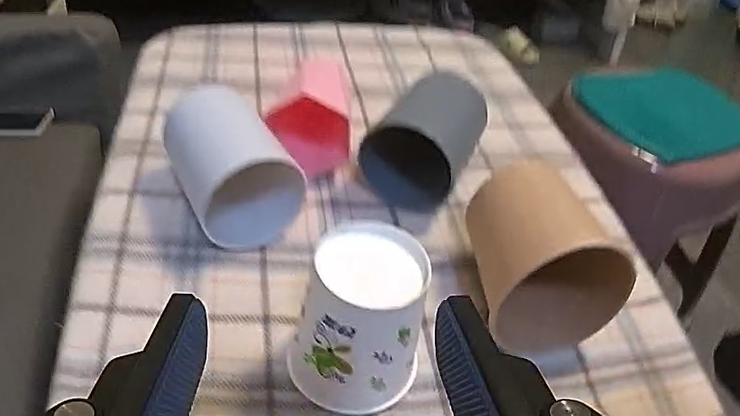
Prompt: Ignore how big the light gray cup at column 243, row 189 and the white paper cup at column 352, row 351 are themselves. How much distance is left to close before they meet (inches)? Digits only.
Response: 3.1

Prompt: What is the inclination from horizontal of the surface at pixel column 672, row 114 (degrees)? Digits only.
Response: 2

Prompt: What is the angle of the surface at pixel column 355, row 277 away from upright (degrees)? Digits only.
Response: 86

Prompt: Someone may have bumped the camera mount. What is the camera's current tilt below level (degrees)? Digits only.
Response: 42

